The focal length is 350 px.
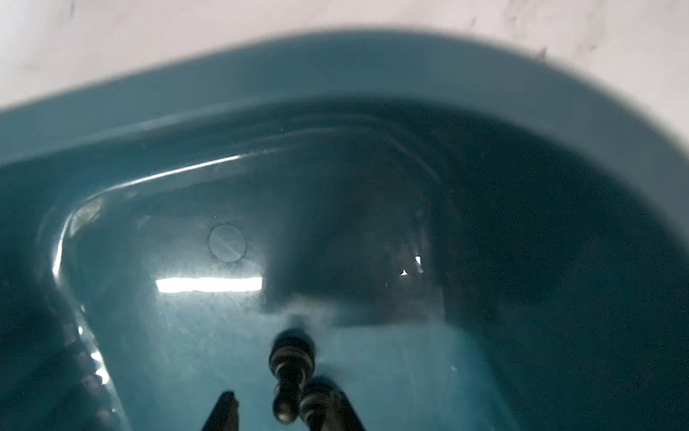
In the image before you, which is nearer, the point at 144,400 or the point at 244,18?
the point at 244,18

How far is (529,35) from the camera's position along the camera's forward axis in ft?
0.309

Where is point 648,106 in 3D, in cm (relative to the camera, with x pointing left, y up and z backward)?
(-7.3, 2.5, -10.1)

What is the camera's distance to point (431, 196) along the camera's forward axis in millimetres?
103

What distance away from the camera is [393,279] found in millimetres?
112

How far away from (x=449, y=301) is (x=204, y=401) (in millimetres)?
97

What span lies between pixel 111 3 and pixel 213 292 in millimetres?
85

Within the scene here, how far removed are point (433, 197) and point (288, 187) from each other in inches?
1.60

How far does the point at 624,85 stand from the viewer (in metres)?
0.099

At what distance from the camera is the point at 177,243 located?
0.344ft

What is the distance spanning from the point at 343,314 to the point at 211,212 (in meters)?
0.053

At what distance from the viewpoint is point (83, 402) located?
109mm

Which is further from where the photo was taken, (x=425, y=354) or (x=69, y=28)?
(x=425, y=354)

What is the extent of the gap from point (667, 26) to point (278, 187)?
0.099 metres

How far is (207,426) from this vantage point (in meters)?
0.074

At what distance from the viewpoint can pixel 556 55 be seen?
0.315 ft

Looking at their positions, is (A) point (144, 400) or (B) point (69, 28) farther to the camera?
(A) point (144, 400)

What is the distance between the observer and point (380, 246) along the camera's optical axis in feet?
0.353

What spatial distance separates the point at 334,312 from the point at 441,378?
0.042m

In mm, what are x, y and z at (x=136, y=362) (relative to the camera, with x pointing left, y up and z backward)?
(79, -52, -119)

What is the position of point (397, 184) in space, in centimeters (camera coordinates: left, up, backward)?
(-1.4, 0.8, -10.1)
